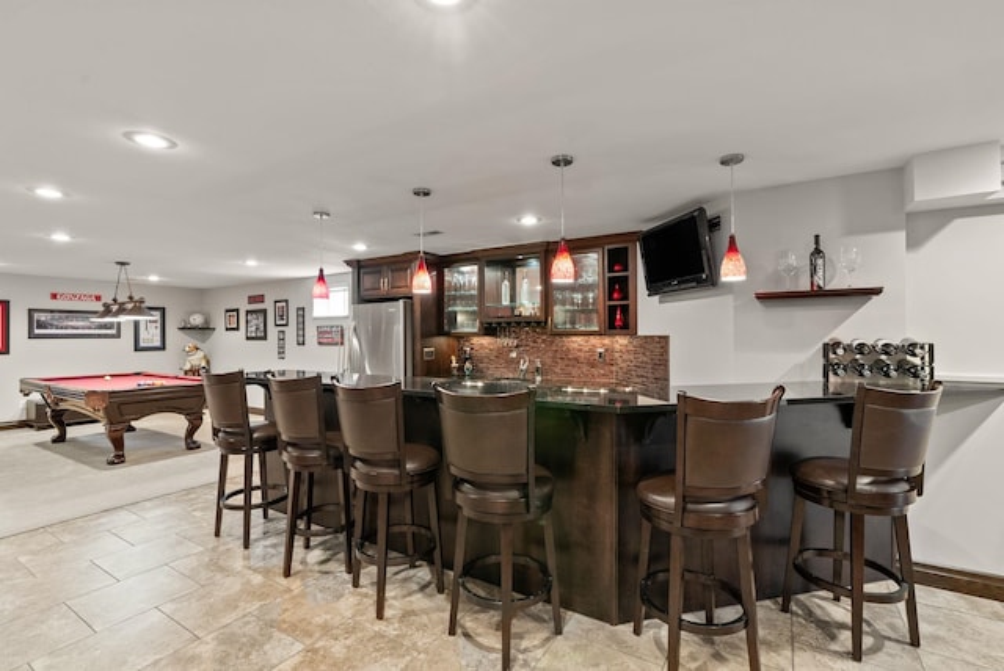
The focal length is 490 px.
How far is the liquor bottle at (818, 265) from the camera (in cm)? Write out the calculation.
Edges: (817, 233), (817, 290)
True size ≈ 35.3 cm
Size in the image = 290 - 233 = 57 px
Depth = focal length × true size / size in the image = 490 × 35.3 / 57 = 303.5 cm
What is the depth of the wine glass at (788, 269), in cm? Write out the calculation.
Edges: (788, 250), (788, 289)
True size ≈ 24.8 cm
Size in the image = 289 - 250 = 39 px
Depth = focal length × true size / size in the image = 490 × 24.8 / 39 = 311.6 cm
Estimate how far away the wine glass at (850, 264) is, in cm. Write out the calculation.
Edges: (851, 245), (849, 287)
True size ≈ 25.4 cm
Size in the image = √((851 - 849)² + (287 - 245)²) = 42 px
Depth = focal length × true size / size in the image = 490 × 25.4 / 42 = 296.3 cm
